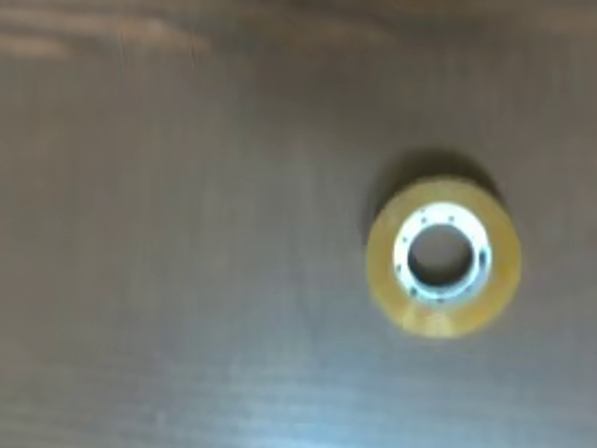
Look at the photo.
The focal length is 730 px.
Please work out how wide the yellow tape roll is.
53 mm
